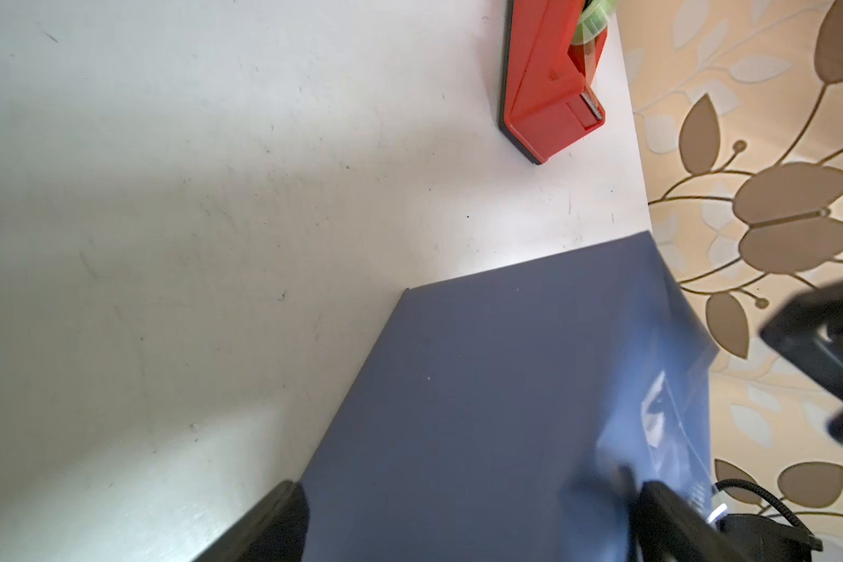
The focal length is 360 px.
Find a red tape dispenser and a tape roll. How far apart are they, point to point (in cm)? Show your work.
Red tape dispenser: at (561, 9), depth ≈ 27.1 cm
Tape roll: at (600, 9), depth ≈ 27.1 cm
Difference across the image ≈ 3.0 cm
Depth difference = 27.1 - 27.1 = 0.0 cm
Straight-line distance = sqrt(difference across the image^2 + depth difference^2) = sqrt(3.0^2 + 0.0^2) = 3.0 cm
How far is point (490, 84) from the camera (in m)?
0.286
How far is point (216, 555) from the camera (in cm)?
6.7
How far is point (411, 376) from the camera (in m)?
0.147
